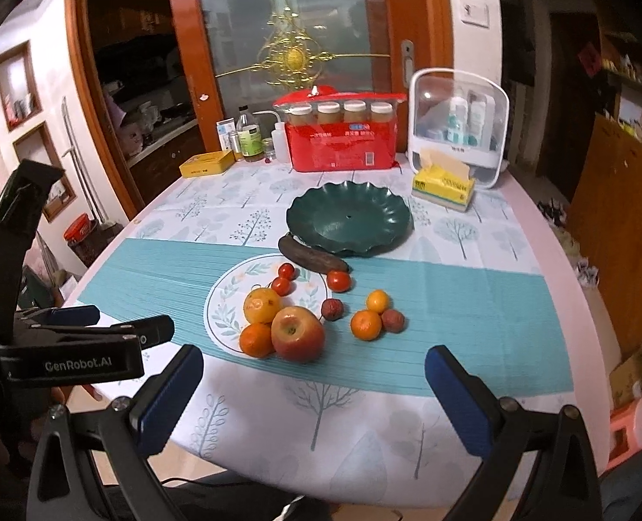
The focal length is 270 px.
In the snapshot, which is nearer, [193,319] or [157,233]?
[193,319]

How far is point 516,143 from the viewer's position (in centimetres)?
226.3

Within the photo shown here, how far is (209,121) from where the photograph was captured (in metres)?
0.854

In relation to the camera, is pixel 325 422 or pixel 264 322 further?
pixel 264 322

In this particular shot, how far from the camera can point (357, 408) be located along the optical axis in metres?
0.270

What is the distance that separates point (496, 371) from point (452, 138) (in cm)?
53.6

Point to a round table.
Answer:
[543, 249]

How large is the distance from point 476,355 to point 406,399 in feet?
0.384

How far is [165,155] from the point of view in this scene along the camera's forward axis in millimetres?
1512

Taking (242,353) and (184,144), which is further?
(184,144)

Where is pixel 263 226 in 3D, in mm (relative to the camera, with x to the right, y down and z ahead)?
(-121, -72, 546)

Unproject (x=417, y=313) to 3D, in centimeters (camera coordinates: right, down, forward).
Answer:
(13.9, 7.5, 35.8)

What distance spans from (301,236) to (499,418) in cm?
43.5

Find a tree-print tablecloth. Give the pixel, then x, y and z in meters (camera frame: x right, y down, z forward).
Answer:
(244, 214), at (-0.178, -0.108, 0.592)

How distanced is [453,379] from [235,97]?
101.7cm

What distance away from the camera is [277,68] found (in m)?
0.698

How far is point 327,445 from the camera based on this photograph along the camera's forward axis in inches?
9.43

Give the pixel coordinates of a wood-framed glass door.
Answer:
(291,36)

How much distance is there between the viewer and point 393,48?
58.0cm

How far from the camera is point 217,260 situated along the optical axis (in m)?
0.482
